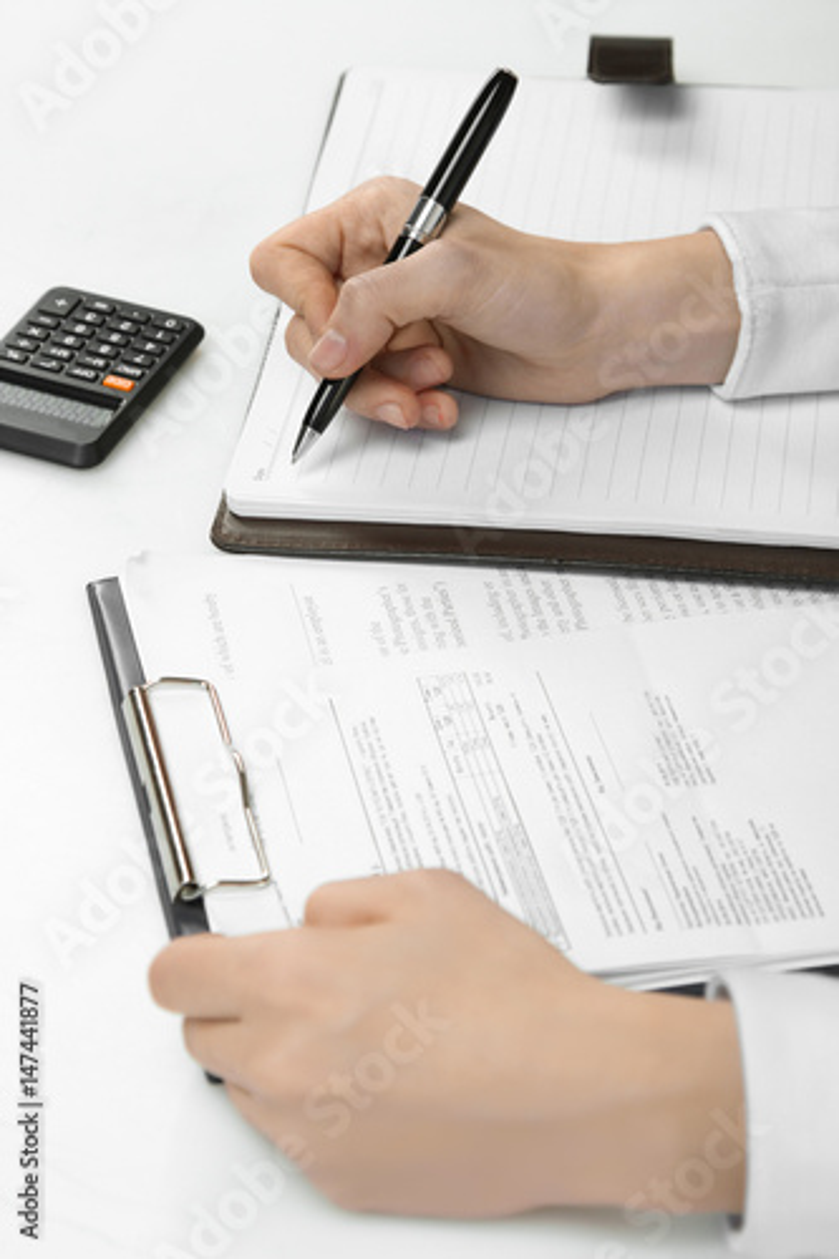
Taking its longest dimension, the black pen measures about 15.3 cm.
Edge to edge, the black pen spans 1.2 cm.
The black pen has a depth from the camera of 76.7 cm.
